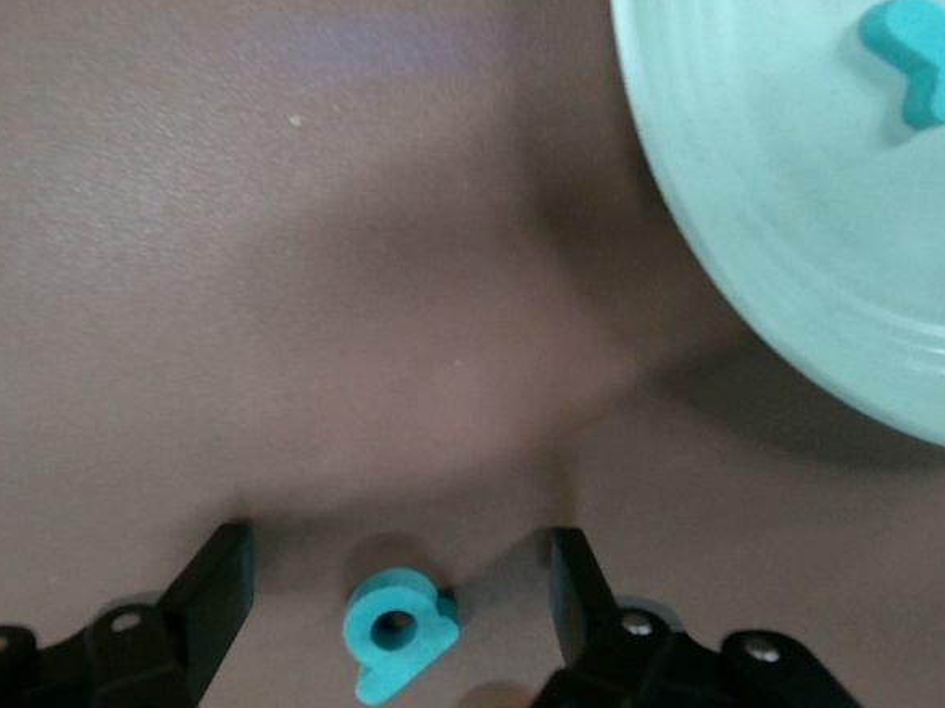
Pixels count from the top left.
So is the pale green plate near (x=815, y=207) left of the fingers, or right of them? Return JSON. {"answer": "right"}
